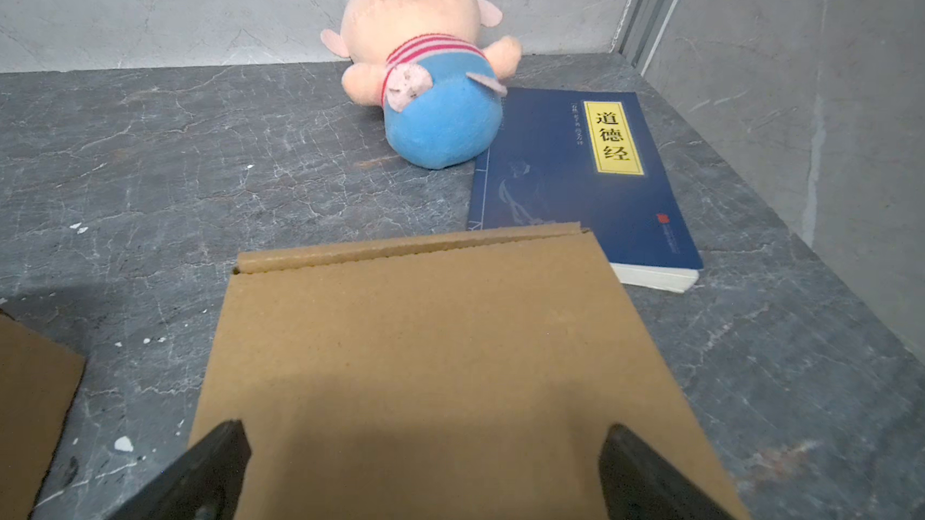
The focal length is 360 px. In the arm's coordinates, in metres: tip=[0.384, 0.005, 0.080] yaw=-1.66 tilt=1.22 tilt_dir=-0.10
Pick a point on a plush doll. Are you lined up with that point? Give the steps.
Plush doll: pixel (433, 86)
Where the gripper would land, going straight down: (417, 462)
Gap right in the picture ~ 0.009 m
Gap up in the picture ~ 0.187 m
Picture right, in the arm's axes = (cos(yaw), sin(yaw)) = (cos(-1.66), sin(-1.66)) = (-0.089, -0.996)
Picture up, in the arm's axes = (-sin(yaw), cos(yaw)) = (0.996, -0.089)
Move = gap right * picture right + gap up * picture up = 0.009 * (-0.089, -0.996) + 0.187 * (0.996, -0.089) = (0.185, -0.026) m
New position = tip + move = (0.384, 0.005) + (0.185, -0.026) = (0.569, -0.021) m
Length of the move = sqrt(0.185**2 + (-0.026)**2) = 0.187 m
Lined up (within 0.02 m)? 0.187 >= 0.02, so no
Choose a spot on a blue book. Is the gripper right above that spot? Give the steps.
Blue book: pixel (579, 176)
Where the gripper would land, going straight down: (417, 462)
Gap right in the picture ~ 0.113 m
Gap up in the picture ~ 0.170 m
Picture right, in the arm's axes = (cos(yaw), sin(yaw)) = (cos(-1.66), sin(-1.66)) = (-0.089, -0.996)
Picture up, in the arm's axes = (-sin(yaw), cos(yaw)) = (0.996, -0.089)
Move = gap right * picture right + gap up * picture up = 0.113 * (-0.089, -0.996) + 0.170 * (0.996, -0.089) = (0.159, -0.128) m
New position = tip + move = (0.384, 0.005) + (0.159, -0.128) = (0.543, -0.123) m
Length of the move = sqrt(0.159**2 + (-0.128)**2) = 0.204 m
Lined up (within 0.02 m)? 0.204 >= 0.02, so no
